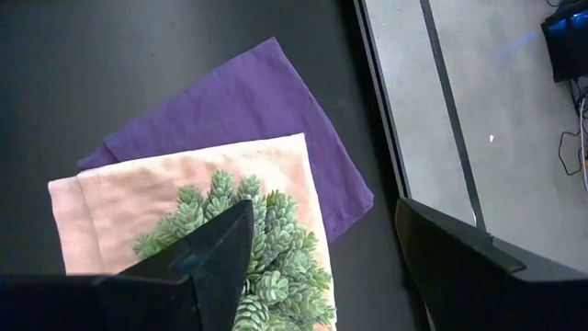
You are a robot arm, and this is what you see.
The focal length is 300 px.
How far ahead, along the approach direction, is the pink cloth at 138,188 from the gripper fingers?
Approx. 6.0 in
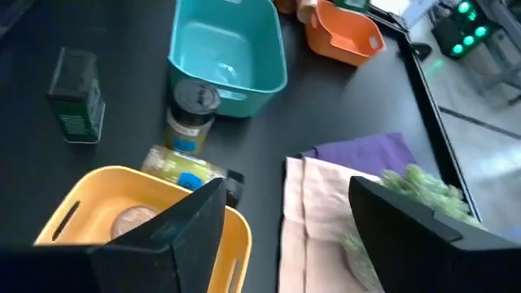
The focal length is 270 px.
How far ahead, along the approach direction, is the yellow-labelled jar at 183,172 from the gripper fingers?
Approx. 5.8 in
